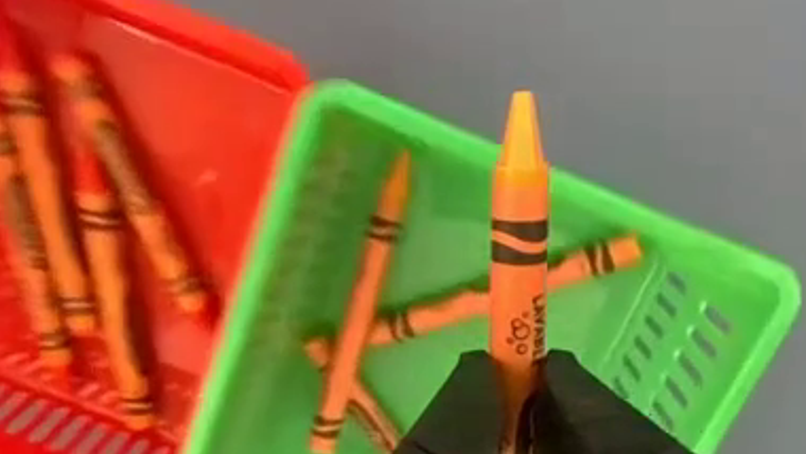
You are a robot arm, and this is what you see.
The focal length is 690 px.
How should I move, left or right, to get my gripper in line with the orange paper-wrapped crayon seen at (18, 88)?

Left.

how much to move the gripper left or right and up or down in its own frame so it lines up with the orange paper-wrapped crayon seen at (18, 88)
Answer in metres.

0.134 metres to the left; 0.036 metres up.

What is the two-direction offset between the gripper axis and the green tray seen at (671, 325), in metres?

0.046 metres to the right; 0.024 metres down.

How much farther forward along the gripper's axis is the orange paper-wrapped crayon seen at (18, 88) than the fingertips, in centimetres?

Approximately 10.0 centimetres.

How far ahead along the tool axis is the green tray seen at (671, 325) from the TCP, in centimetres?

Approximately 7.2 centimetres.

